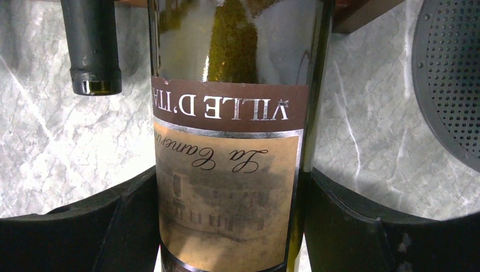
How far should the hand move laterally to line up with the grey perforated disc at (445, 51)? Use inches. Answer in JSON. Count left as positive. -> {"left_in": -5.5}
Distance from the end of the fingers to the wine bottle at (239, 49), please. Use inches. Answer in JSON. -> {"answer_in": 3.5}
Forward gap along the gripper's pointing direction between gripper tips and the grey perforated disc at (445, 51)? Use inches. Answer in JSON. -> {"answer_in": 2.6}
